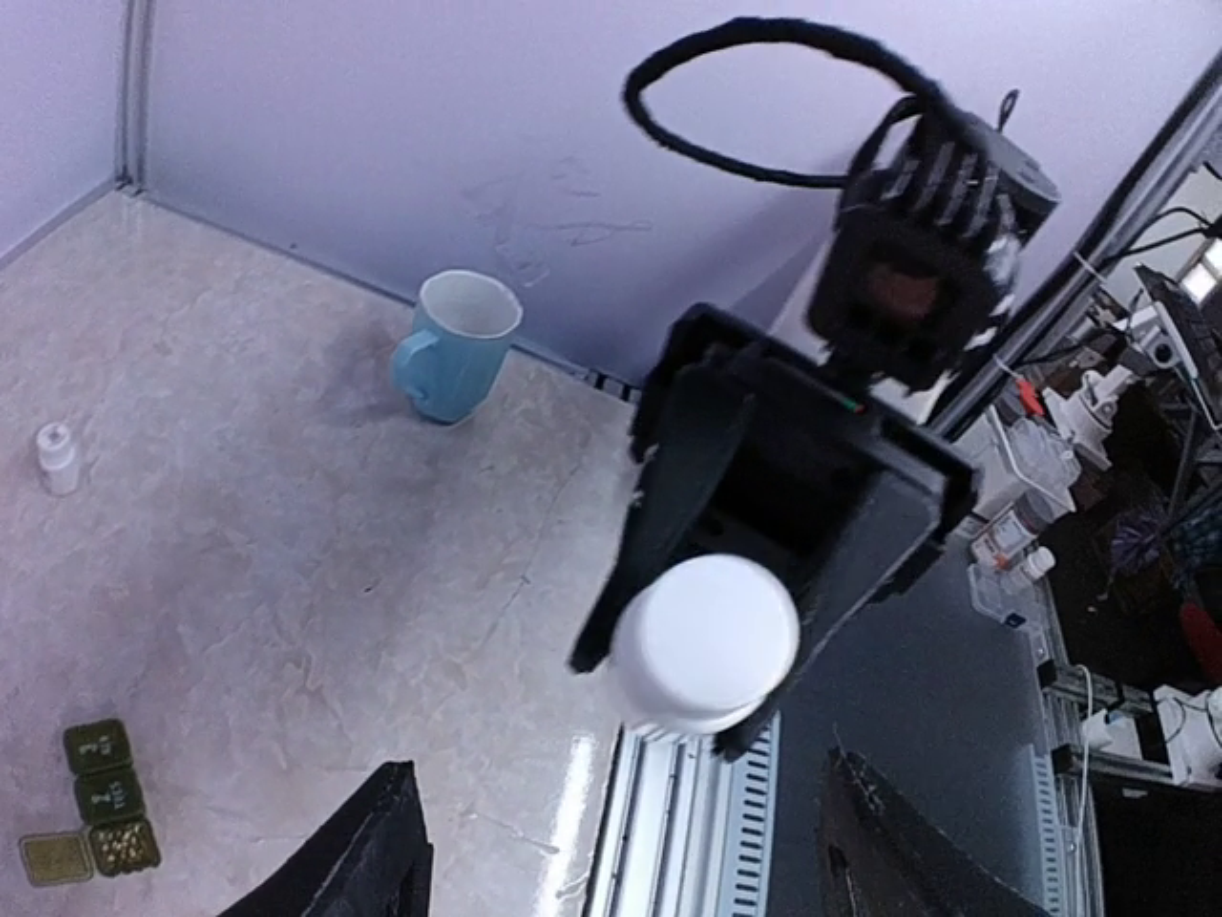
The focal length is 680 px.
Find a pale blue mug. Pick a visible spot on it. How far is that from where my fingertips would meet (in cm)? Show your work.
Where the fingertips would meet: at (621, 793), depth ≈ 9.4 cm
Pale blue mug: at (468, 316), depth ≈ 52.9 cm
Forward = object depth − fingertip depth = 52.9 − 9.4 = 43.5 cm
Right of the fingertips ≈ -11.8 cm
Down from the fingertips ≈ -16.6 cm
Straight-line distance = √(forward² + right² + down²) = √(43.5² + (-11.8)² + (-16.6)²) = 48.0 cm
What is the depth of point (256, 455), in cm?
47.4
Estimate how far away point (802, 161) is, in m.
0.560
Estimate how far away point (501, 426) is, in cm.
59.5
